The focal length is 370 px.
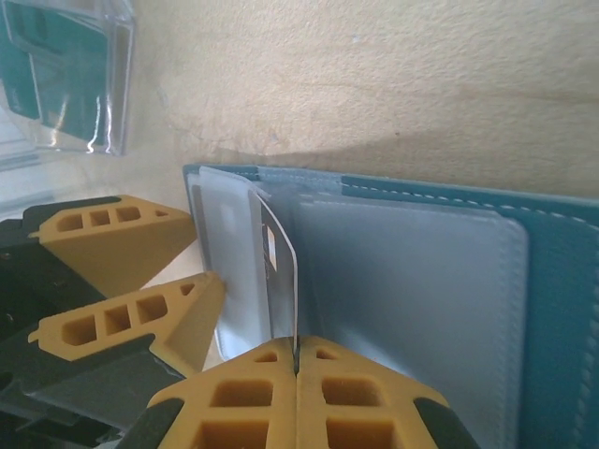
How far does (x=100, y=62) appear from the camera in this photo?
186 millimetres

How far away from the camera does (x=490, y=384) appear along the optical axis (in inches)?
3.19

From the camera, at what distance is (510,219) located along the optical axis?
0.068 meters

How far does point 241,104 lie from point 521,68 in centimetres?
8.8

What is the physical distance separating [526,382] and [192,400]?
0.216 feet

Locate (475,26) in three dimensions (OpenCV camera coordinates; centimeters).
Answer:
(3.2, -3.5, 6.6)

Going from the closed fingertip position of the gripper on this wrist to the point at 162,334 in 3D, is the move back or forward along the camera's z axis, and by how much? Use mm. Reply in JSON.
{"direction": "forward", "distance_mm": 28}

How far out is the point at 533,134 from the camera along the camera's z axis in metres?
0.064

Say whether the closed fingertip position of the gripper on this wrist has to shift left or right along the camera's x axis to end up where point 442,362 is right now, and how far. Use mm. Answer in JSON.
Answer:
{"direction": "right", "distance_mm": 35}

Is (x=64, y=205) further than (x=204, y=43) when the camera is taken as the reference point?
Yes

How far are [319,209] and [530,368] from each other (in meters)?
0.062

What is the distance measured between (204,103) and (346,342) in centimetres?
10.4

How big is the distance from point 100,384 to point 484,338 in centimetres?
11.2

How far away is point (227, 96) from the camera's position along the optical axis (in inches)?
5.19

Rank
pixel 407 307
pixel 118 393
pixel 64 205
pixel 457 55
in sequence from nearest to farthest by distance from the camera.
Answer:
pixel 457 55, pixel 407 307, pixel 118 393, pixel 64 205

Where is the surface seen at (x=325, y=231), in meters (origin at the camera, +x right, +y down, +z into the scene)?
(0.008, 0.003, 0.108)

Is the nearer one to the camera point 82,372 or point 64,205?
point 82,372

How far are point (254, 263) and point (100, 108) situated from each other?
5.87 inches

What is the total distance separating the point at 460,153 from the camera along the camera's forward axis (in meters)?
0.075

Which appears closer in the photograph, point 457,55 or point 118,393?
point 457,55

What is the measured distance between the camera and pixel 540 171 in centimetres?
6.5

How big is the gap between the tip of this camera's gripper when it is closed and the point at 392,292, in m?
0.029

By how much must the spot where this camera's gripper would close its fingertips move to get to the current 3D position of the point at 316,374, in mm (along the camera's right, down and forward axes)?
(3, -4, -22)

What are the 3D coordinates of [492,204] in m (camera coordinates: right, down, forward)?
(0.037, -0.003, 0.070)

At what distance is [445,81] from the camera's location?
0.239 ft

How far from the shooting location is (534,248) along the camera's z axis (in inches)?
2.59

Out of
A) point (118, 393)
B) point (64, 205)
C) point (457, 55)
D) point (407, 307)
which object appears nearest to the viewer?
point (457, 55)
